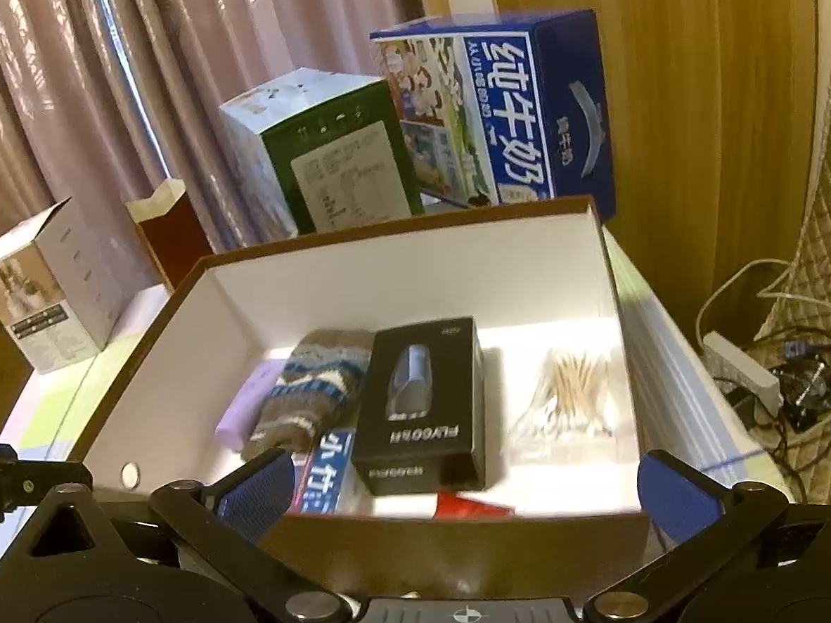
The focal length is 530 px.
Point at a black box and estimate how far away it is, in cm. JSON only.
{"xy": [418, 439], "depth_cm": 32.1}
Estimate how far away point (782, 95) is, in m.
0.638
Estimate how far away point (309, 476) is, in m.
0.331
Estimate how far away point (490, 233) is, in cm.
38.7
